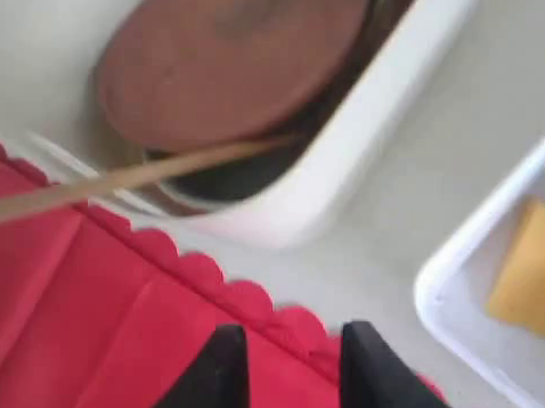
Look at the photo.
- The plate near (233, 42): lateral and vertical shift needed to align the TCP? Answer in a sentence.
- Translate 3 centimetres to the left and 5 centimetres up.
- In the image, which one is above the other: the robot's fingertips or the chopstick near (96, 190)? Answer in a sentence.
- The chopstick near (96, 190) appears above the robot's fingertips in the image.
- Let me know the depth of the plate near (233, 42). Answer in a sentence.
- It's about 28 centimetres away.
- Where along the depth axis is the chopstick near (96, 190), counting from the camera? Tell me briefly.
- Maybe 19 centimetres.
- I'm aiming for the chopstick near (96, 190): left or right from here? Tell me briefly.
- Left!
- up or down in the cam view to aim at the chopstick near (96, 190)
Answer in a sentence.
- Shift up, then it points at the chopstick near (96, 190).
